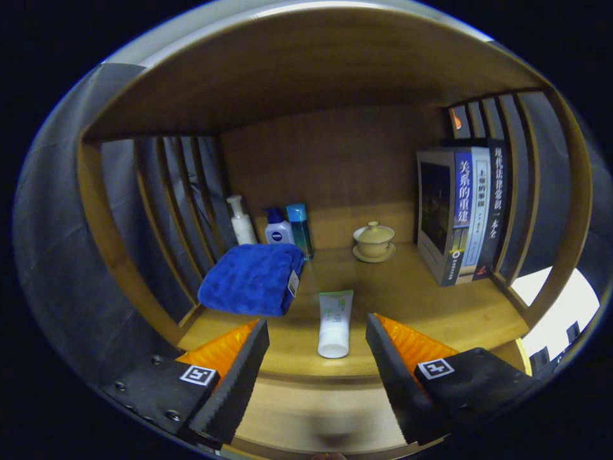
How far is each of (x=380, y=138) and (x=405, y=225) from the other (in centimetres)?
25.4

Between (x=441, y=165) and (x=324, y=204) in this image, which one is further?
(x=324, y=204)

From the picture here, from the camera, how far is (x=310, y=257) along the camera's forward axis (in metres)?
0.51

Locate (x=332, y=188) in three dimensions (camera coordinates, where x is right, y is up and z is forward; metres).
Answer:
(0.062, 0.117, 0.497)

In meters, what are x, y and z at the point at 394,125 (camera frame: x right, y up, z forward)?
(0.200, 0.283, 0.401)

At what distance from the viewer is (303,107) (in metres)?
0.37

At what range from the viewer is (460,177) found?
8.76 inches

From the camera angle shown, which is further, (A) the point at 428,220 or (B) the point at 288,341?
(A) the point at 428,220

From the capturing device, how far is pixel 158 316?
26.1 cm

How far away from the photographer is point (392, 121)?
397mm

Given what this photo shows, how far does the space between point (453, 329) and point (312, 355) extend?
8.12 inches

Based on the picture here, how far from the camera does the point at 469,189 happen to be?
226 mm

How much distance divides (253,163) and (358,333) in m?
0.49

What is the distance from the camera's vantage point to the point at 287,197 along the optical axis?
1.739ft

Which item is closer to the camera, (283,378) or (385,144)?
(283,378)

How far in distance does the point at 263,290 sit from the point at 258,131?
1.390ft

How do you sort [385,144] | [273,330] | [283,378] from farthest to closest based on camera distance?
[385,144] → [273,330] → [283,378]

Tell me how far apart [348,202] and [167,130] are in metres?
0.45

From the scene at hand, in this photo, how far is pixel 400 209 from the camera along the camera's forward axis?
0.48 m

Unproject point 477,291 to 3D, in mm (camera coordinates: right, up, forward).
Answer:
(300, -120, 261)

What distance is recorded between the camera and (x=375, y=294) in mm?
336

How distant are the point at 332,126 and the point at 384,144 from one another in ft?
0.43

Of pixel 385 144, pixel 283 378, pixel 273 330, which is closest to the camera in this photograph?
pixel 283 378
